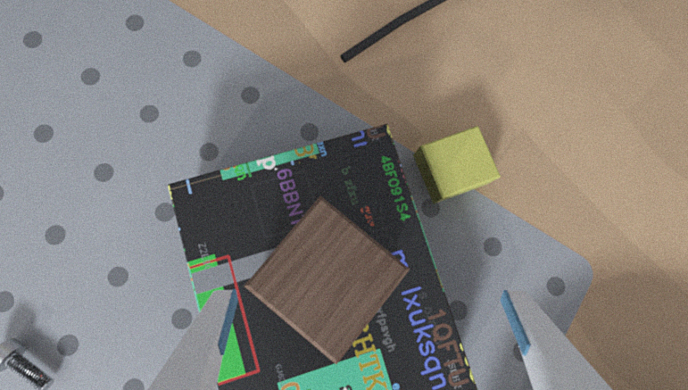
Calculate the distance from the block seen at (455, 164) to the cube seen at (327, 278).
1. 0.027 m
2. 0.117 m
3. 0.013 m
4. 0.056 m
2
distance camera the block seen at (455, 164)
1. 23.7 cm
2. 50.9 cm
1
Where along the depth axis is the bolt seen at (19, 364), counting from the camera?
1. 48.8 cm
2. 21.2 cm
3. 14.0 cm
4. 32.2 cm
2
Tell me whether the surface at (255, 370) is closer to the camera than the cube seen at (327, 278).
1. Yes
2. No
2
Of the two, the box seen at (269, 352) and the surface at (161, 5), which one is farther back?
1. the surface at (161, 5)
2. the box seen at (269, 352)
1
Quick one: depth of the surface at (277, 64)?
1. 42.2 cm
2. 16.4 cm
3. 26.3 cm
3
